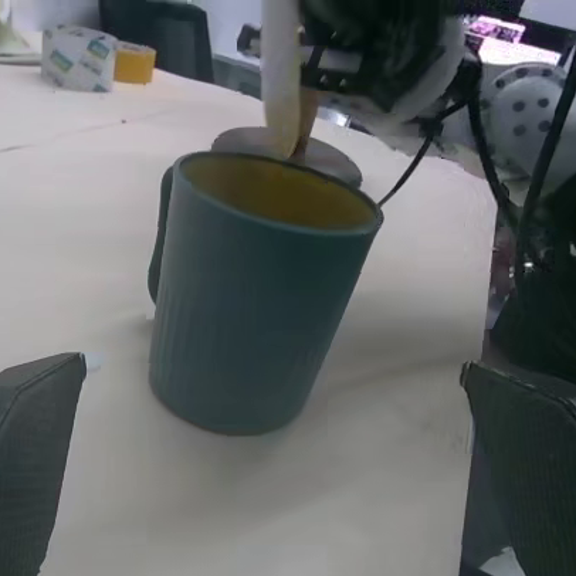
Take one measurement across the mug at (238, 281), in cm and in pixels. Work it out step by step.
Real size ≈ 11.5 cm
Opposite edges: (182, 417), (288, 163)
Size in pixels = sqrt((288 - 182)^2 + (417 - 163)^2) = 275 px
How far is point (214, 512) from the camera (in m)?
0.187
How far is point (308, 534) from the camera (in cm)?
18.9
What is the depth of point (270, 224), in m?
0.179
